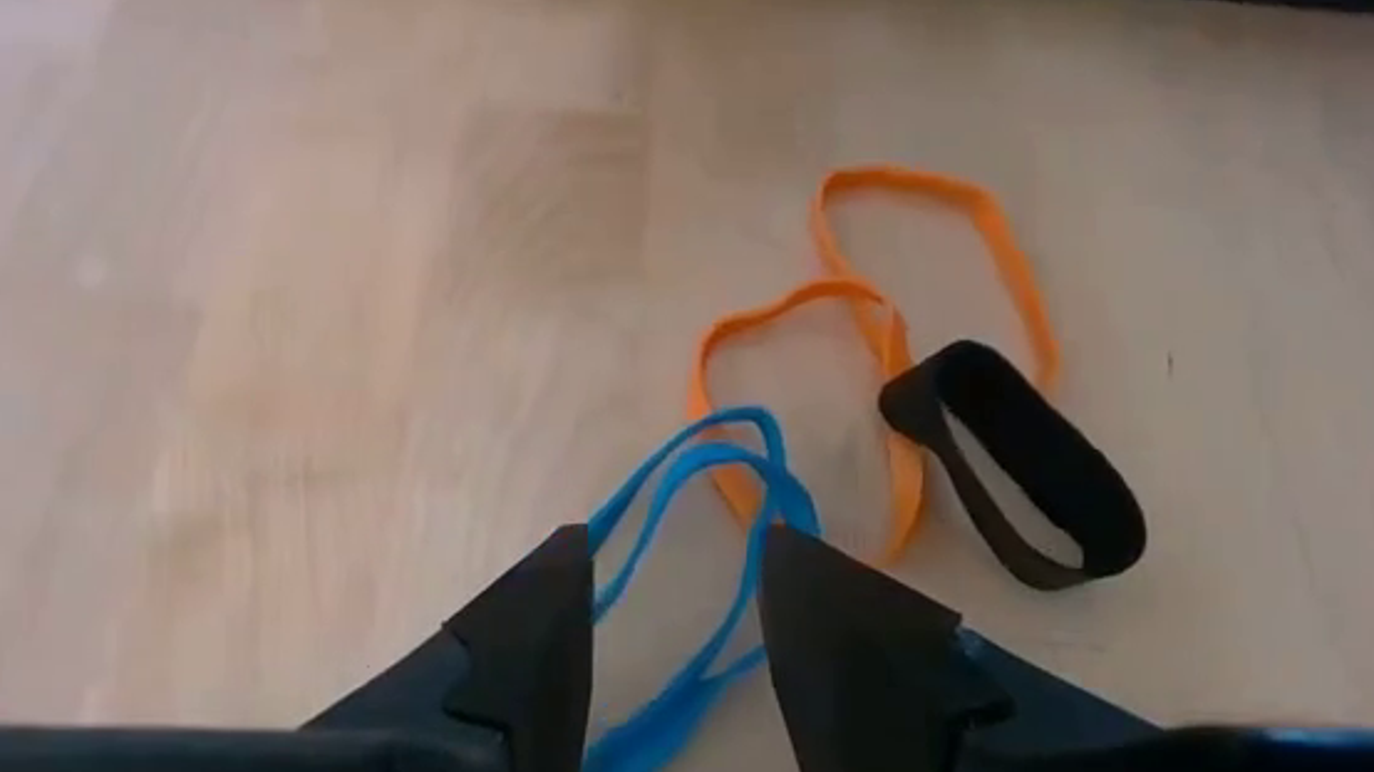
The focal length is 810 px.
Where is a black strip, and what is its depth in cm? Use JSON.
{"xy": [968, 383], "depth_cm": 15.7}
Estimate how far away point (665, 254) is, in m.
0.185
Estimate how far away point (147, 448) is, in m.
0.161
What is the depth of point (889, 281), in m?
0.184
